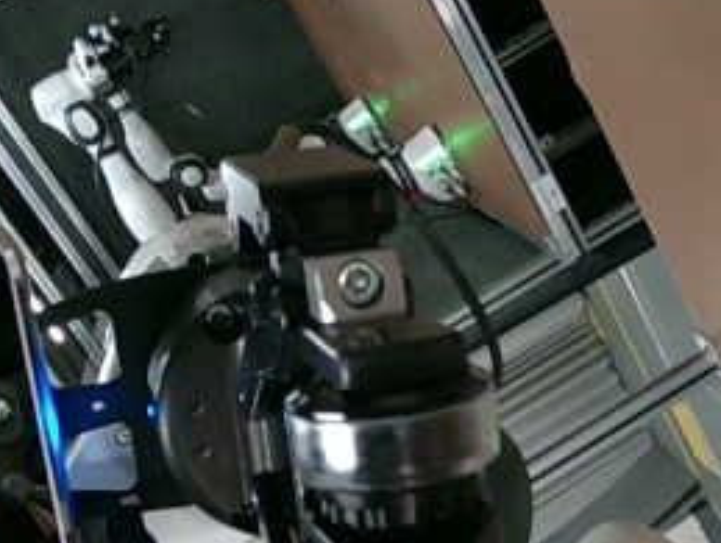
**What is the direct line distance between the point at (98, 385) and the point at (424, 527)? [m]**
0.155m.

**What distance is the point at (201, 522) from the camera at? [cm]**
31.2cm.

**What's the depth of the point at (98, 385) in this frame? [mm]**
308mm.

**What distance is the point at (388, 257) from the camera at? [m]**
0.206m.

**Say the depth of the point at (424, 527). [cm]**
17.7cm.

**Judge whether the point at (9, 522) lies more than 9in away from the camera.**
Yes.

